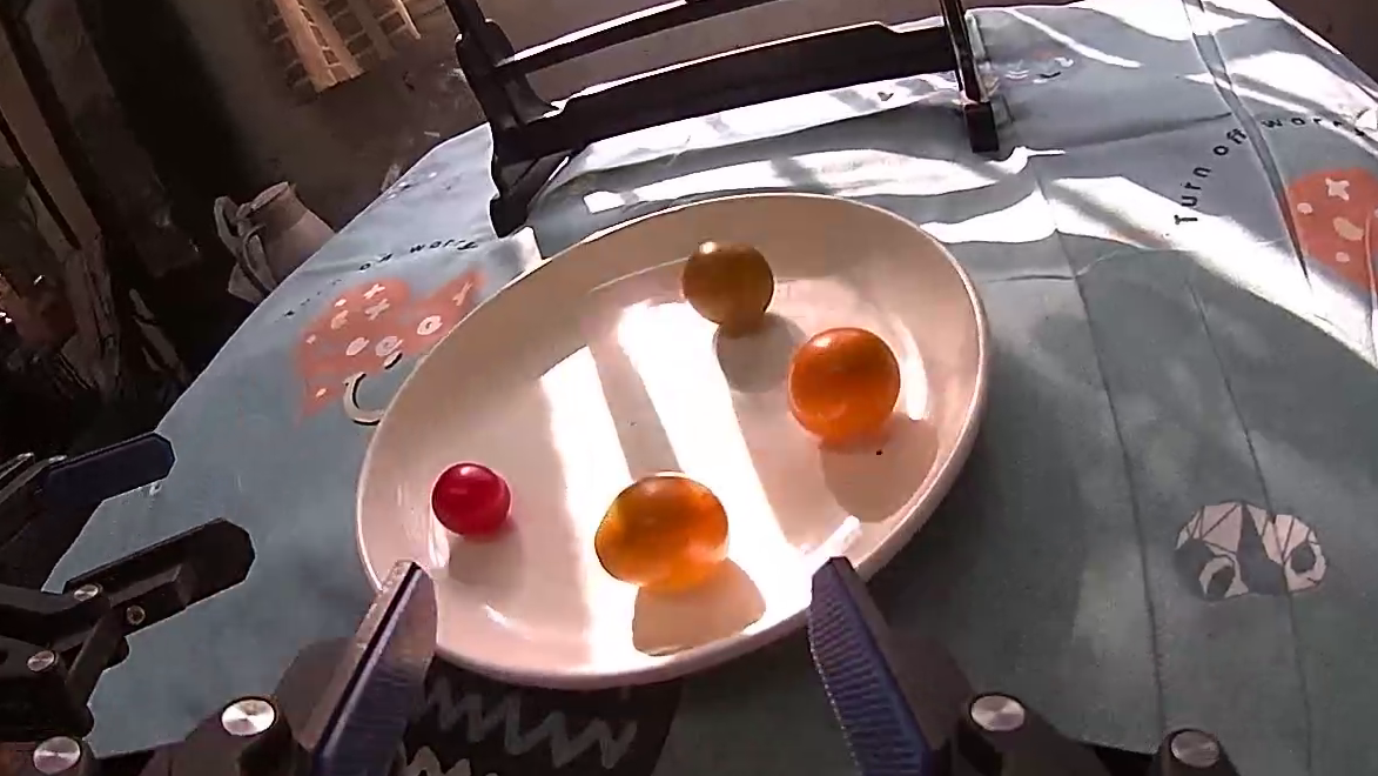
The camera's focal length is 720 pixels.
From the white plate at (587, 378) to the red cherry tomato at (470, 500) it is 0.09 m.
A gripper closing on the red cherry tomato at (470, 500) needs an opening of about 0.03 m.
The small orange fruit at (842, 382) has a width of 0.04 m.
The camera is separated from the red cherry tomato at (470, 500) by 0.27 m.
